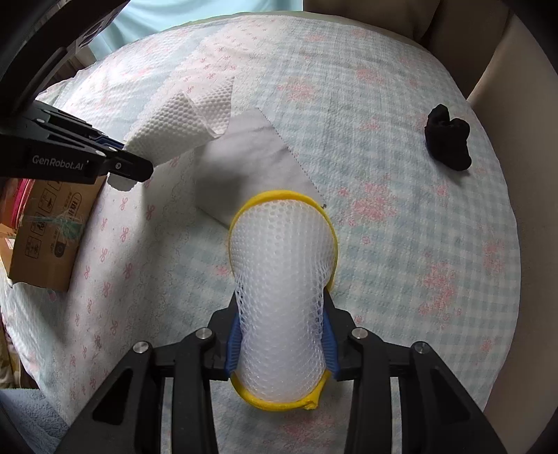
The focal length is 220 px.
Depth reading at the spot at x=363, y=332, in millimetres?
78 millimeters
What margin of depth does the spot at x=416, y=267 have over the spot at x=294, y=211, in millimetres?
46 millimeters
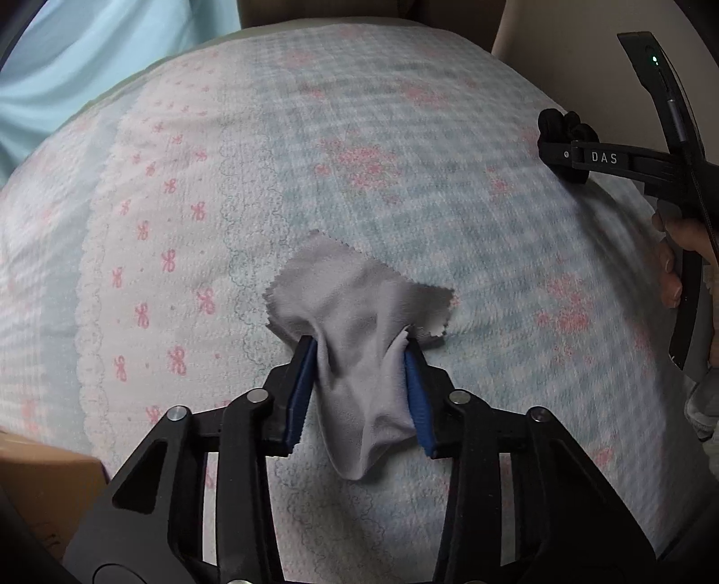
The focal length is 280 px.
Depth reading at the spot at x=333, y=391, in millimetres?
112 millimeters
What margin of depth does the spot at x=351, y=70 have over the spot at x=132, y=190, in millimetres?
68 millimeters
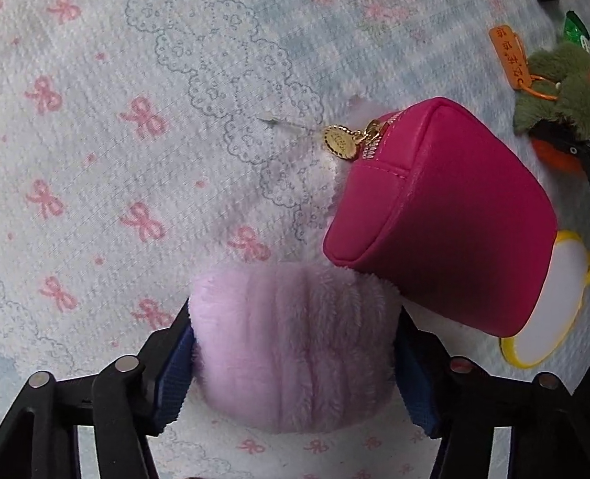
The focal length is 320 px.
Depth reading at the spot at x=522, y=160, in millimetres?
155 millimeters
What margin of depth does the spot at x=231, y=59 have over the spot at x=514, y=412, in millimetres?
41 millimeters
